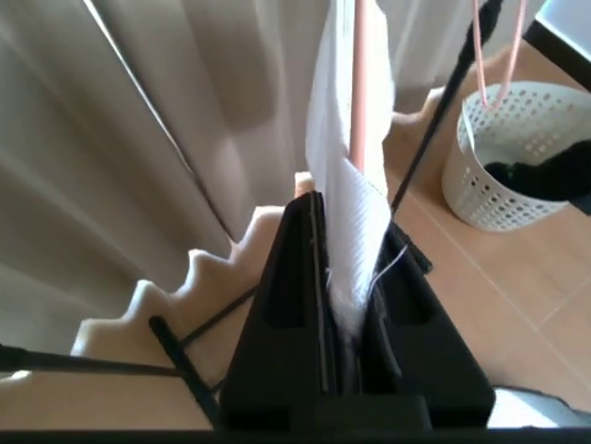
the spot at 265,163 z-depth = 40.9 in.
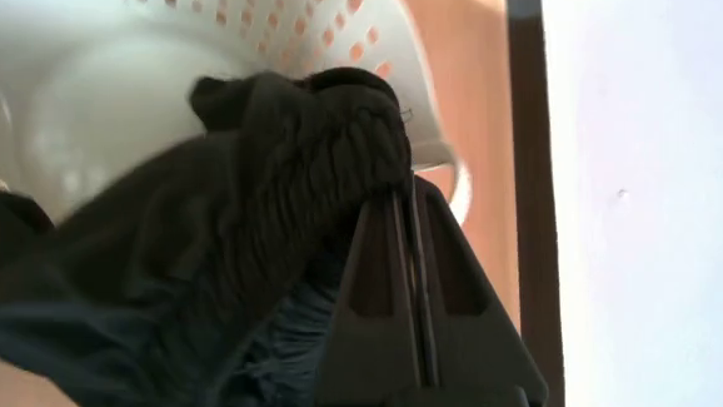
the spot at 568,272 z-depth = 25.8 in.
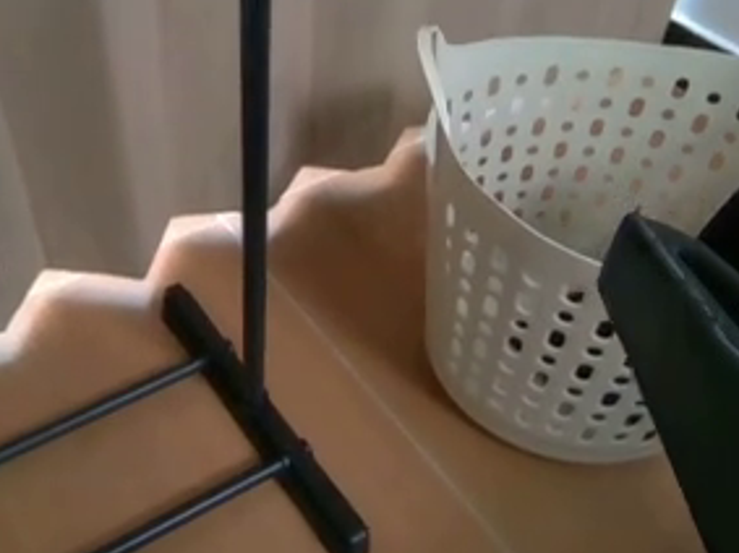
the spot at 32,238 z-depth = 39.7 in.
